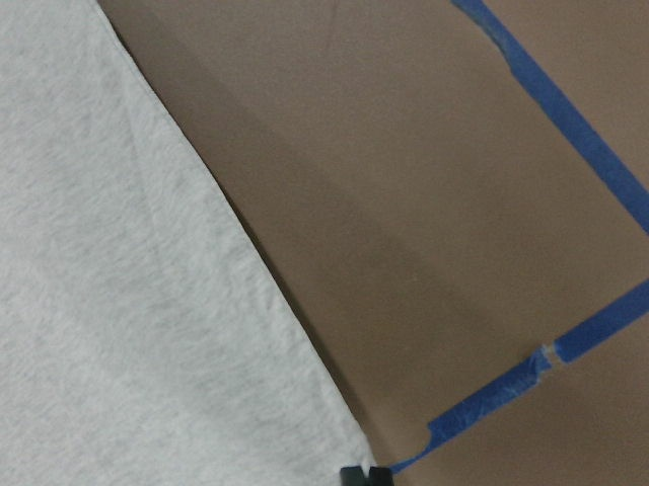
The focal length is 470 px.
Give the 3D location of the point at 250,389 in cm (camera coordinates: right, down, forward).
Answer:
(-3.3, 6.5, 20.5)

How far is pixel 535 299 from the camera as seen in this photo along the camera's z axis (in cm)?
18.8

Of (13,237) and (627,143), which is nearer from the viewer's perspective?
(627,143)

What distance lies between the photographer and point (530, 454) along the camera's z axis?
0.609 feet

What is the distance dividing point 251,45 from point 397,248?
4.61 inches

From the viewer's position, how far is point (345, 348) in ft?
0.667

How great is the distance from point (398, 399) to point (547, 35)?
0.163 meters

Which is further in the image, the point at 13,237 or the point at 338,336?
the point at 13,237

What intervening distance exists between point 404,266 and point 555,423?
85 mm

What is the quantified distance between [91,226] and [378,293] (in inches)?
5.69

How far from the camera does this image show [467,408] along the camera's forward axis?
192mm

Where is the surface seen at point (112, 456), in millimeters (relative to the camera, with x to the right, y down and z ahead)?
(-102, 102, 223)

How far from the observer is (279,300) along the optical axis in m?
0.206

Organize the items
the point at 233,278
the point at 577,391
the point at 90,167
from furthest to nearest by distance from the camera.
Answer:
the point at 90,167 > the point at 233,278 > the point at 577,391

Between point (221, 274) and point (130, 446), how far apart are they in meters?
0.093

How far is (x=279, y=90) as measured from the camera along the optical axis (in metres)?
0.216

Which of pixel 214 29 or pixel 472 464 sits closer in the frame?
pixel 472 464

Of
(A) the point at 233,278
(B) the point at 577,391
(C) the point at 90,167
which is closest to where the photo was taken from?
(B) the point at 577,391

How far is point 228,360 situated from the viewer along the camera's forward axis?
21.1 cm

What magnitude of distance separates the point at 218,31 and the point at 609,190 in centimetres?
18.6

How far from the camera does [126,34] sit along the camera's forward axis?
0.235 meters

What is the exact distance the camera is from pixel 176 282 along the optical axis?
22.0cm

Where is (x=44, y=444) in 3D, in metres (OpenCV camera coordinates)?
(-0.139, 0.101, 0.231)
